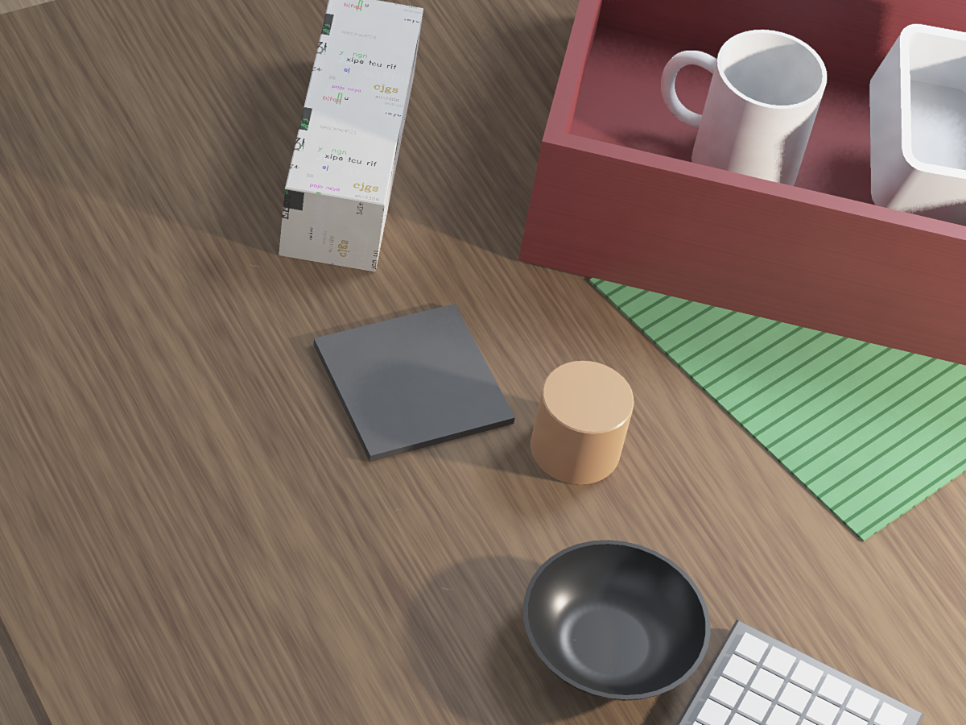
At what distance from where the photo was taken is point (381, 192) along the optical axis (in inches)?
69.51

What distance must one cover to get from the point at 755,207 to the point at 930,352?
176 mm

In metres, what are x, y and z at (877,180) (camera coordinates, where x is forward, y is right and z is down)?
(1.834, 0.275, -0.127)

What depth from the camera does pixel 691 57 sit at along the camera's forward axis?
1.858m

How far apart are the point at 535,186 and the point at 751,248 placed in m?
0.152

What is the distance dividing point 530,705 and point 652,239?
1.170ft

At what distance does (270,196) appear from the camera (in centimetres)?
184.5

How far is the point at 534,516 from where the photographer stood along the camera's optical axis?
1.697 meters

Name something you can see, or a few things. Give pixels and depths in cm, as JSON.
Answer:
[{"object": "box", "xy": [350, 134], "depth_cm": 179.6}, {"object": "cylinder", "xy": [581, 422], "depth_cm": 167.8}]

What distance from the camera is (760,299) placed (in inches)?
71.37

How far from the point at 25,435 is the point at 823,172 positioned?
0.619 m

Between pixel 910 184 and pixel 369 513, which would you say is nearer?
pixel 369 513

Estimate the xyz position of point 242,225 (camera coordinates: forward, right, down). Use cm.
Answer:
(182.5, -16.7, -9.5)

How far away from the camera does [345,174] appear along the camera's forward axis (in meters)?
1.772

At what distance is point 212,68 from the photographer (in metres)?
1.918

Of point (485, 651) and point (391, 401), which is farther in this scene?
point (391, 401)

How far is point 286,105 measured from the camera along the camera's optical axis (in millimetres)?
1903

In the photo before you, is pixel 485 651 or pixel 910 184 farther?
pixel 910 184
